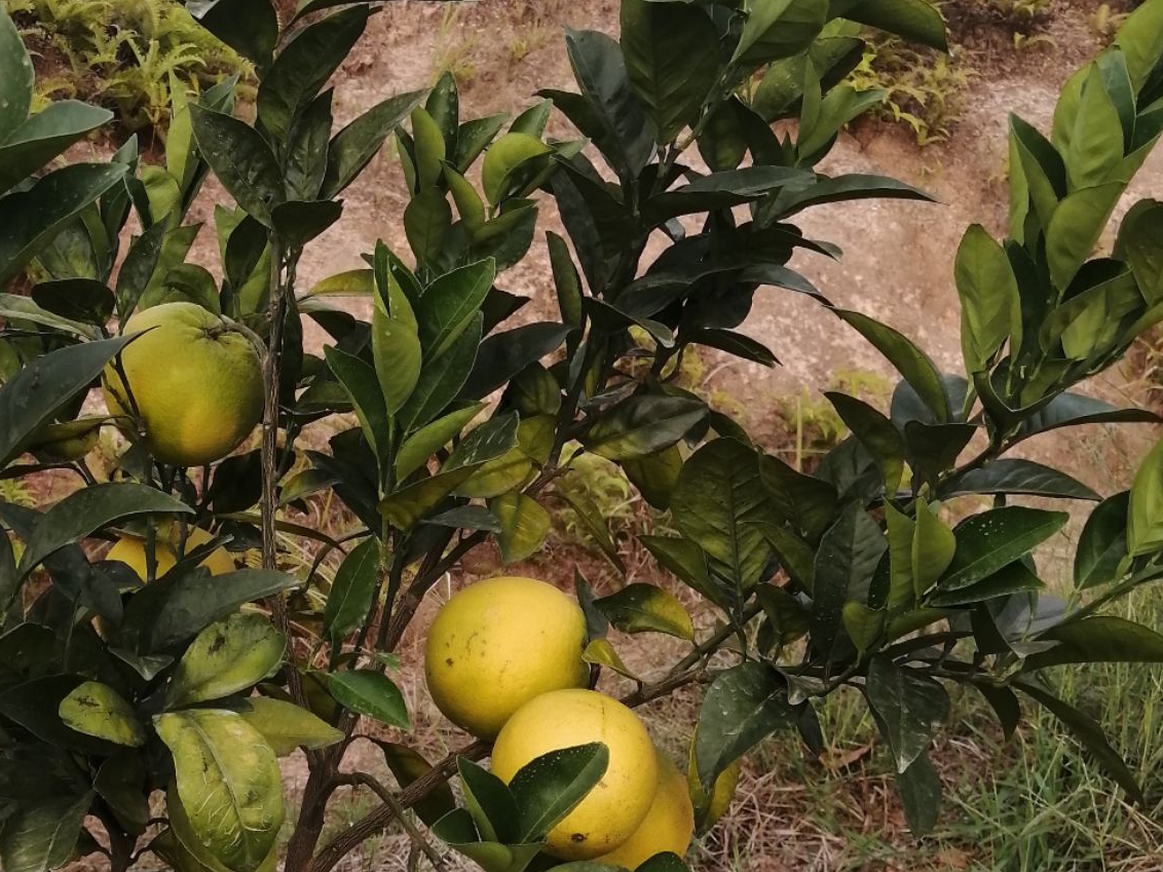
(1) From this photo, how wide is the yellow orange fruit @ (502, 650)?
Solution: Roughly 2.8 inches.
